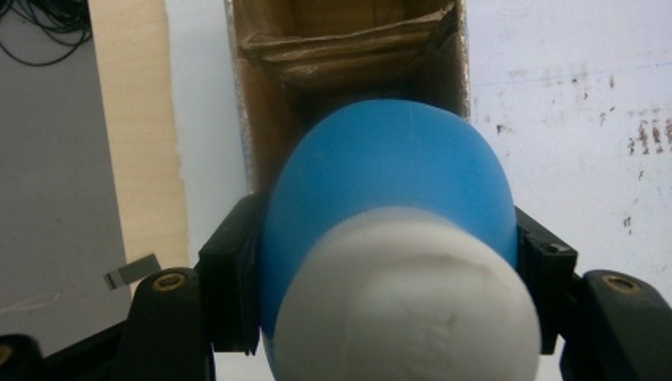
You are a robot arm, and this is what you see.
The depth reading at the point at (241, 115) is 160 millimetres.
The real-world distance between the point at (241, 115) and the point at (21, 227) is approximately 1330 millimetres.
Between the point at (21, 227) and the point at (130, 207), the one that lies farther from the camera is the point at (21, 227).
